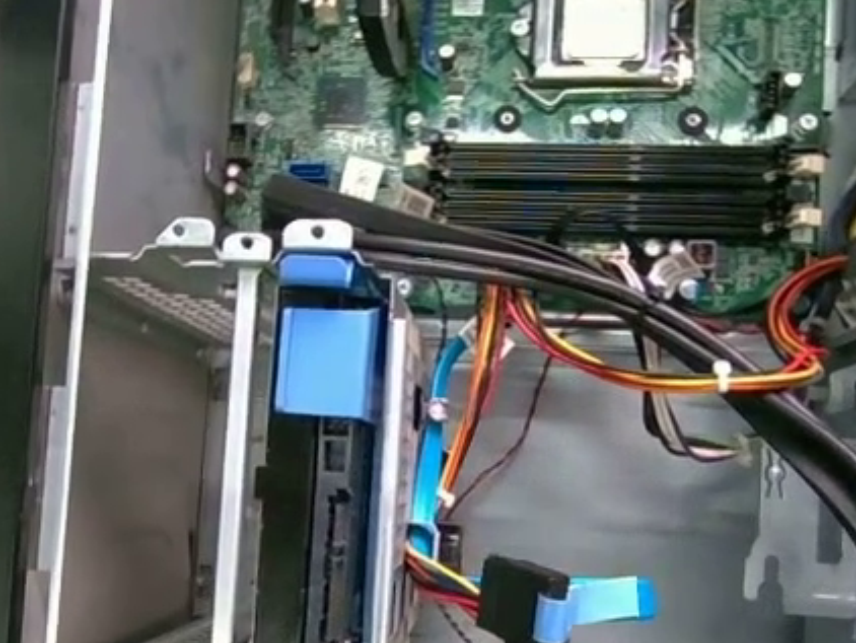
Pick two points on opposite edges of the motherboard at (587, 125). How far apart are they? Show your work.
Real size ≈ 24.7 cm
Edges: (235, 120), (825, 130)
Size in the image = √((825 − 235)² + (130 − 120)²) = 590 px
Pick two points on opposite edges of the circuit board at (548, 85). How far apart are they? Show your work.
Real size ≈ 24.5 cm
Edges: (238, 85), (822, 85)
Size in the image = 822 − 238 = 584 px
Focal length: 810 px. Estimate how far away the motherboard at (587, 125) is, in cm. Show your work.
Depth = focal length × real size / size in the image = 810 × 24.7 / 590 = 33.9 cm
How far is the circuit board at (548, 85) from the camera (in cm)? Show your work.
Depth = focal length × real size / size in the image = 810 × 24.5 / 584 = 34.0 cm
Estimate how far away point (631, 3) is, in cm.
33.0
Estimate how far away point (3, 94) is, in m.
0.20
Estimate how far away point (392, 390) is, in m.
0.21
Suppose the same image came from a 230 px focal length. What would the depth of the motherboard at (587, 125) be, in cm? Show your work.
Depth = focal length × real size / size in the image = 230 × 24.7 / 590 = 9.6 cm
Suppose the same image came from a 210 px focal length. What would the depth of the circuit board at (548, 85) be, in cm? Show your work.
Depth = focal length × real size / size in the image = 210 × 24.5 / 584 = 8.8 cm
